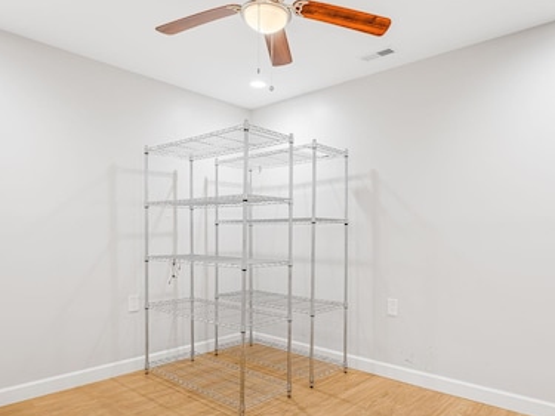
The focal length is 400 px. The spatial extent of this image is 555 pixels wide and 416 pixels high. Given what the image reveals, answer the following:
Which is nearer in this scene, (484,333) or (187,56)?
(484,333)

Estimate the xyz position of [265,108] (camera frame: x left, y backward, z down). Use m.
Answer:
(0.10, -4.18, -0.99)

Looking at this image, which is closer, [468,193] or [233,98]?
[468,193]

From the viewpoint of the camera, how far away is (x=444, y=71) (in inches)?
112

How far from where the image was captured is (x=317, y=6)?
179 cm

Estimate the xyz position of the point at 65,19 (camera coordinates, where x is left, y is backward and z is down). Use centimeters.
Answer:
(127, -263, -113)

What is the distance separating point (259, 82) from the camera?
11.5 ft

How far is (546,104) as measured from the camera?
2356 millimetres

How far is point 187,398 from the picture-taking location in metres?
2.69

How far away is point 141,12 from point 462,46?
2082 millimetres

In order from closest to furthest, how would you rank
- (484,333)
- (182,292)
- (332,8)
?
(332,8)
(484,333)
(182,292)

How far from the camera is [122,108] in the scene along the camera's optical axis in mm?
3341

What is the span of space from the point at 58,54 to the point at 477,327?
11.4 ft

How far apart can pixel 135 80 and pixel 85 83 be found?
40 cm

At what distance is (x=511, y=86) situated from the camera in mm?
2517

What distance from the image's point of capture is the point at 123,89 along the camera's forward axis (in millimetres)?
3351

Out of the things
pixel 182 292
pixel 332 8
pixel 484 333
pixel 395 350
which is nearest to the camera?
pixel 332 8

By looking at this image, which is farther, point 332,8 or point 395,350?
point 395,350

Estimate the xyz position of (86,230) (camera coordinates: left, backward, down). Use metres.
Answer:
(1.40, -3.08, 0.18)

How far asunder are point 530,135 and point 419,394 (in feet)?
6.13

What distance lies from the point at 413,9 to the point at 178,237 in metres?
2.52

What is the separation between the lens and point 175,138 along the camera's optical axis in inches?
144

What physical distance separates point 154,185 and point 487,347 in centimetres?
285
